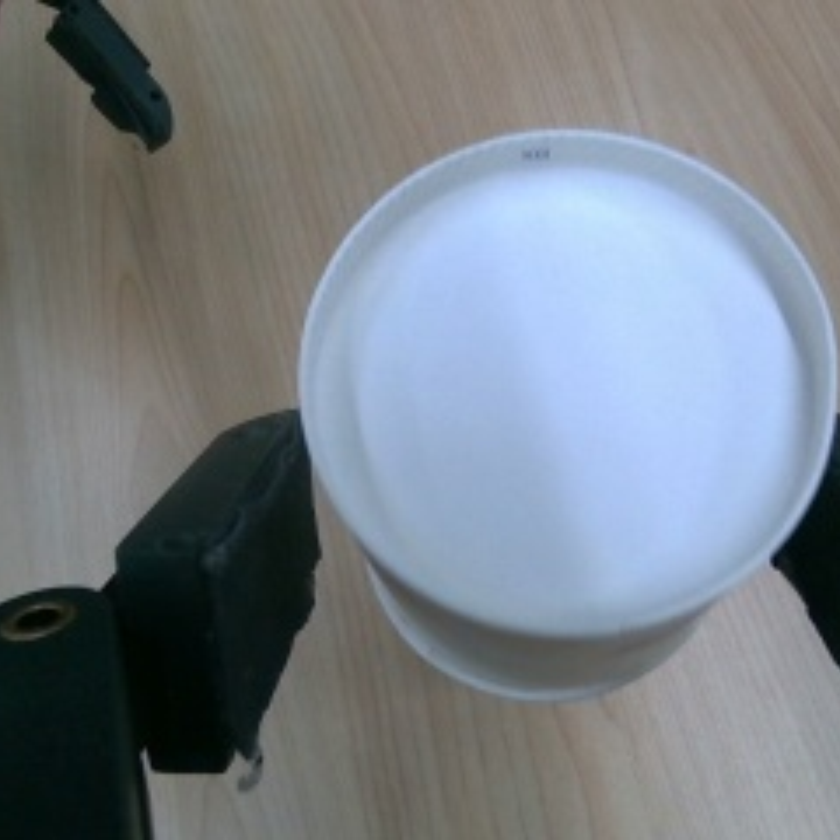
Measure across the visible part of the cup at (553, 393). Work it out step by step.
True size ≈ 5.3 cm
Edge pixels: (373, 206), (735, 582)
Size in pixels = √((735 − 373)² + (582 − 206)²) = 522 px
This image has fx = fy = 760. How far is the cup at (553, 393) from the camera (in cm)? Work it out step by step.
Depth = focal length × true size / size in pixels = 760 × 5.3 / 522 = 7.7 cm
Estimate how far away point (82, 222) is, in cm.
30.4
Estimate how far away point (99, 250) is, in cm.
30.0
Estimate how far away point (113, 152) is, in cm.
31.3
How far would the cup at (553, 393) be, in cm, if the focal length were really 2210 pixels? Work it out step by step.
Depth = focal length × true size / size in pixels = 2210 × 5.3 / 522 = 22.4 cm
